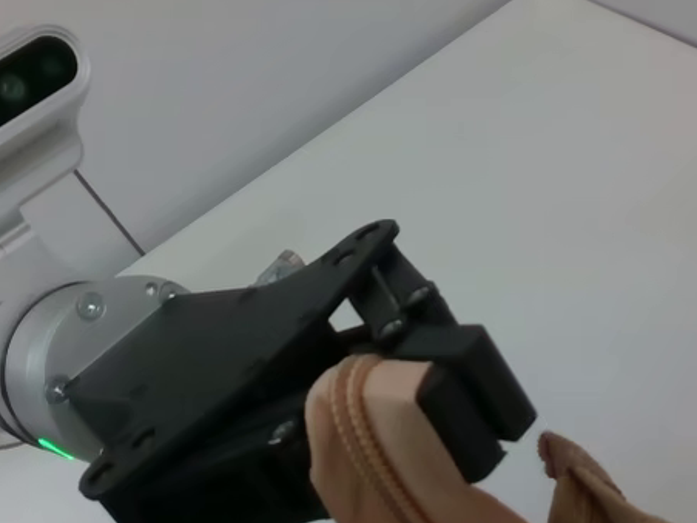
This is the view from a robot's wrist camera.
Checking: how far is the point at x=93, y=303 from my camera right now? (in cm) Answer in JSON.
=> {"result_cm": 26.4}
Estimate depth: the point at x=521, y=264. (in cm) Answer in JSON.
=> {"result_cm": 57.9}
For this photo, is the point at x=651, y=344 or the point at x=156, y=326 closer to the camera? Answer in JSON.
=> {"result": "point at x=156, y=326"}
So how far away from us is the point at x=253, y=222 in this picture? (in cm) Answer in JSON.
=> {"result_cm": 73.0}
Would the point at x=466, y=414 be farther from the viewpoint than the point at x=249, y=161? Answer in JSON.
=> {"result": false}
Determine the distance from the point at x=249, y=161 to the point at x=521, y=264. (in cm) Answer in JSON.
=> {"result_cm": 30.9}
